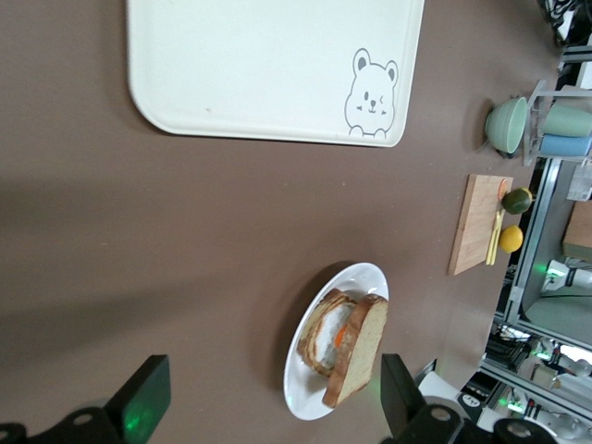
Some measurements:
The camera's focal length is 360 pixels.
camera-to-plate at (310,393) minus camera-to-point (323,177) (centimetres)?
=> by 7.4 cm
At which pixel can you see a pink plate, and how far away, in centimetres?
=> I don't see any pink plate in this image.
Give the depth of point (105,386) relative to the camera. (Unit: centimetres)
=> 28.7 cm.
